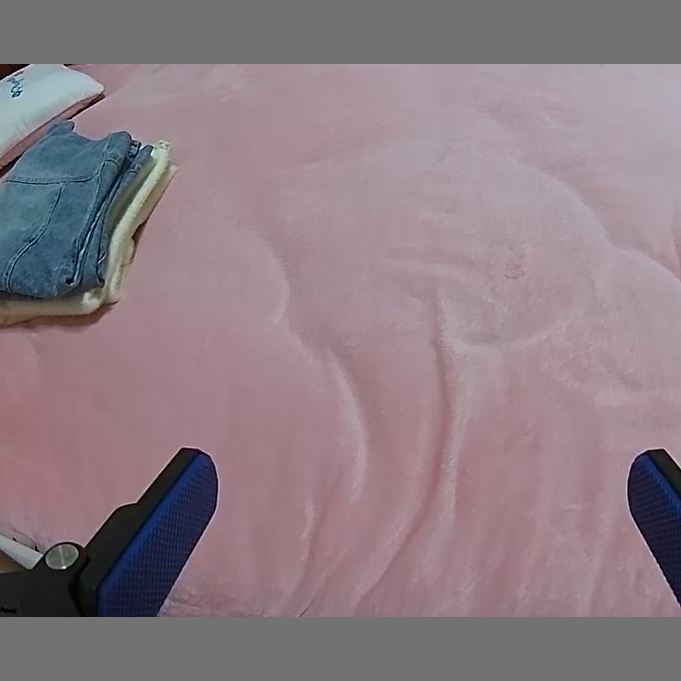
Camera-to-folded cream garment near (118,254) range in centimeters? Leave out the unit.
54.3
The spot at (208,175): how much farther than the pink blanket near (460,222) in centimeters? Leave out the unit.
13.0
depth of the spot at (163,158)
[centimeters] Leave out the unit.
61.4
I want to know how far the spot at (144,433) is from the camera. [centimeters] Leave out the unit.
46.5
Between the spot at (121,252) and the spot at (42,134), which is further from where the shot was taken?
spot at (42,134)
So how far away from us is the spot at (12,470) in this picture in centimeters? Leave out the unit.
47.4
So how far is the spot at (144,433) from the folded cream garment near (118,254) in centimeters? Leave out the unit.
22.0
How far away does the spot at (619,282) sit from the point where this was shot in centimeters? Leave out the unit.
43.1
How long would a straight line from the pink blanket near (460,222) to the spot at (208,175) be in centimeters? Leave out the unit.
35.3
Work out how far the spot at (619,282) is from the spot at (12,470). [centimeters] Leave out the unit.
70.7
